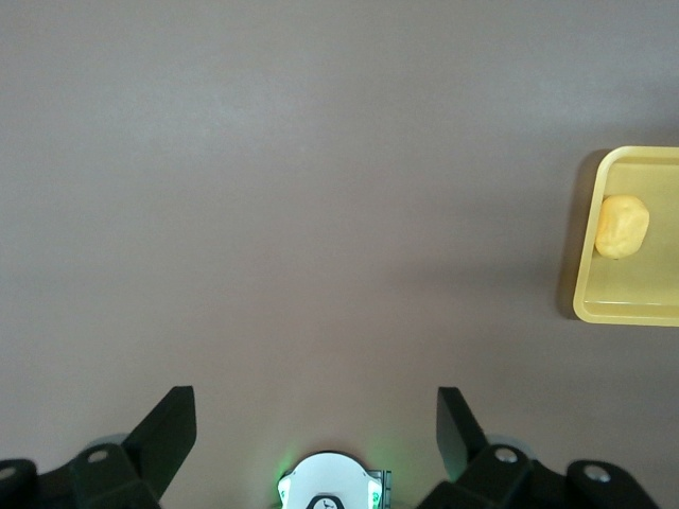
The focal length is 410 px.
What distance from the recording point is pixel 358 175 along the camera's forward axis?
2.002 ft

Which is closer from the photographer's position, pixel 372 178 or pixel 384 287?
pixel 372 178

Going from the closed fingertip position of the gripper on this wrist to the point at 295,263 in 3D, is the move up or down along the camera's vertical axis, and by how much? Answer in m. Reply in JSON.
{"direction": "up", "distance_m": 0.055}

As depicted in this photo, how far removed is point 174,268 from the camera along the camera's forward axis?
66.3 centimetres

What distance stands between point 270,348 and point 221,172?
0.295m

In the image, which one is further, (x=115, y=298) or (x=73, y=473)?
(x=115, y=298)

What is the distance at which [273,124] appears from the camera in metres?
0.598

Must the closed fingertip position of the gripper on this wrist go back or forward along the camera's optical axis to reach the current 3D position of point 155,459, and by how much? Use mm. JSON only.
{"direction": "back", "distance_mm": 45}

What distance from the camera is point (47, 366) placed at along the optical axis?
2.368 ft

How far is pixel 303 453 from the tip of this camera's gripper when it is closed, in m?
0.645

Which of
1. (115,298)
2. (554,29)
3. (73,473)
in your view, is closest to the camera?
(73,473)

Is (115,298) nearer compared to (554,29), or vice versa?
(554,29)

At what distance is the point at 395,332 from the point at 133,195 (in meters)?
0.467

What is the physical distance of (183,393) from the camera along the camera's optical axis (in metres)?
0.142

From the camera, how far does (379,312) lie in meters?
0.662

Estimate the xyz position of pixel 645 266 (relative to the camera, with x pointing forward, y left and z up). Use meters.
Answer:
(0.627, -0.466, -0.012)

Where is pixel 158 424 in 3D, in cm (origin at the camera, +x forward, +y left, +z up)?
(12.2, 5.5, -5.0)

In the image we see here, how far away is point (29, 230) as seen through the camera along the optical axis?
0.659 metres

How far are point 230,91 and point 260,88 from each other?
4.4cm

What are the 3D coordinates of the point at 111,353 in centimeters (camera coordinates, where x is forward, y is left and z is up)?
(70.9, 40.1, -16.4)

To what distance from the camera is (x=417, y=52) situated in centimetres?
56.4

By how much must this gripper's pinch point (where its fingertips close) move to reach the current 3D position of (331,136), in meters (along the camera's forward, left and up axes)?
(0.434, 0.006, 0.241)

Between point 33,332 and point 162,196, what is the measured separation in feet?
1.145

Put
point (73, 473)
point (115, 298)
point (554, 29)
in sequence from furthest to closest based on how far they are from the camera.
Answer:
point (115, 298)
point (554, 29)
point (73, 473)

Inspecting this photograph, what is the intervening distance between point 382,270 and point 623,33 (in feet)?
1.505

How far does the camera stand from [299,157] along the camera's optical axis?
1.994ft

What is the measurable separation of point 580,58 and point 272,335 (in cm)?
61.0
